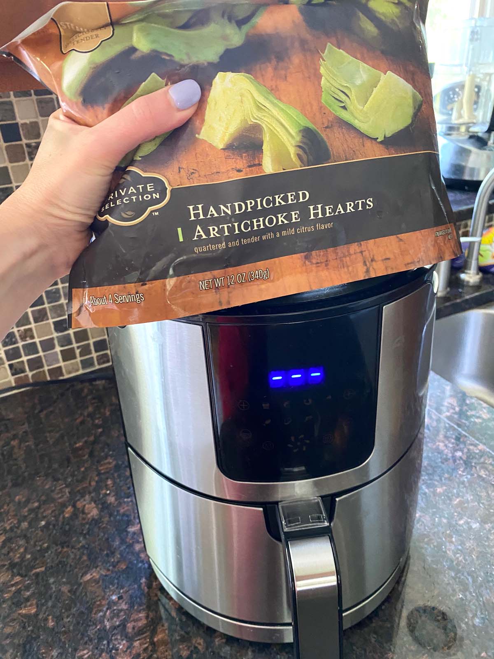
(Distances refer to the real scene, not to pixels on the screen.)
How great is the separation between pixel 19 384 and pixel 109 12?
2.35 ft

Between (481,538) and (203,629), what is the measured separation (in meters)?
0.33

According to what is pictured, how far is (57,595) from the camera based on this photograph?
0.56 m

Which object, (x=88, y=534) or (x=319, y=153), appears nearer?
(x=319, y=153)

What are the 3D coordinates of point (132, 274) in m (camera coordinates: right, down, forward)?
(-0.08, -0.04, 0.34)

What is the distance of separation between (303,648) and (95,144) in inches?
15.7

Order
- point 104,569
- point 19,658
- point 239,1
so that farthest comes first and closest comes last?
point 104,569
point 19,658
point 239,1

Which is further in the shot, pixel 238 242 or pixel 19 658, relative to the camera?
pixel 19 658

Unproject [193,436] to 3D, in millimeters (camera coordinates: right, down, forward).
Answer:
(-44, 89, 421)

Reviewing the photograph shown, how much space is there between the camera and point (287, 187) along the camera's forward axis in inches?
13.6

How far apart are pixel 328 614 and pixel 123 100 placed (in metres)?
0.40

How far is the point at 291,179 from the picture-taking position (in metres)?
0.35

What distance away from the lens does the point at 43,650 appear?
1.67ft

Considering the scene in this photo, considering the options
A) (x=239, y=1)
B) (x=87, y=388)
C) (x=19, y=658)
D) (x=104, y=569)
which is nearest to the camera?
(x=239, y=1)

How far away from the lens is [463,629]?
509mm

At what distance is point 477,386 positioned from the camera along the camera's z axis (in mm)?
1174

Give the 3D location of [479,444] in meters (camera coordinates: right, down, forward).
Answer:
(0.34, 0.17, 0.73)

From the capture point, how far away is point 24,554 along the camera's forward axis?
0.61 m

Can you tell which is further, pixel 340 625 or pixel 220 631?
pixel 220 631

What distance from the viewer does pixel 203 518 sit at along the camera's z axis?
1.50 ft

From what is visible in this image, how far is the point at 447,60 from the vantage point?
139 cm

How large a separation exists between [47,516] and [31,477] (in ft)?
0.28

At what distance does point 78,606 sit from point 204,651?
15cm
